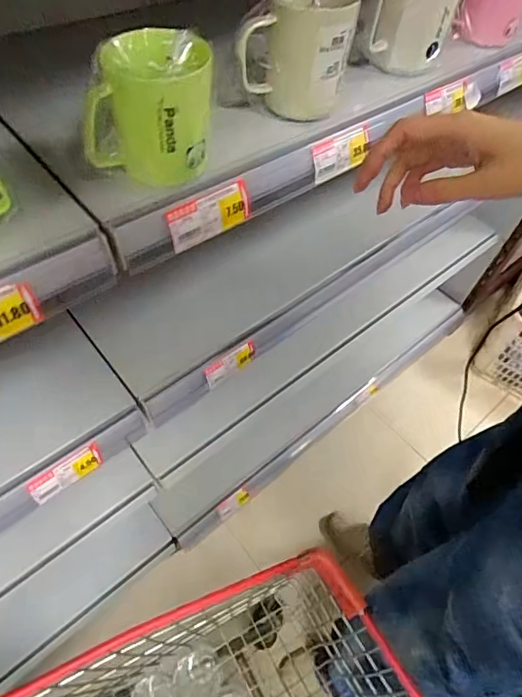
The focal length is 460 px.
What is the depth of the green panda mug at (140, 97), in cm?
38.7
